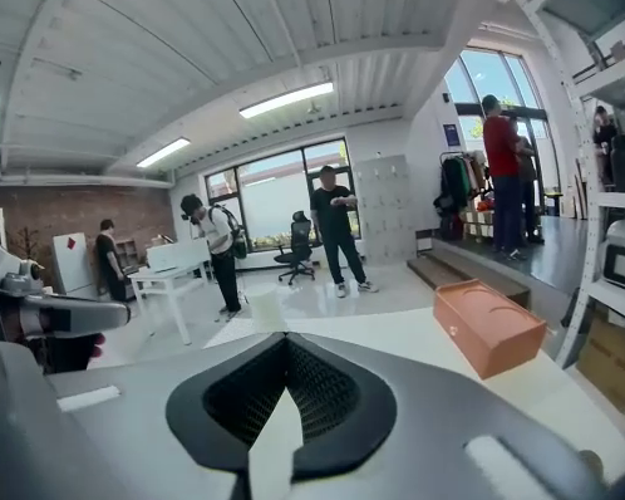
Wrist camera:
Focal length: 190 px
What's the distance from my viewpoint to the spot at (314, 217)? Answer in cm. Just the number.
224.7

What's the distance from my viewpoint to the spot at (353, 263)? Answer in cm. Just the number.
226.8

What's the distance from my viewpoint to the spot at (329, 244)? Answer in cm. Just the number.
224.8

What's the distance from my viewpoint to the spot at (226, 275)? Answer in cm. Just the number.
210.1

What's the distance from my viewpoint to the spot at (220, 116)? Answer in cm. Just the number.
230.3

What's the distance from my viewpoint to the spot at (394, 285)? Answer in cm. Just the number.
239.1

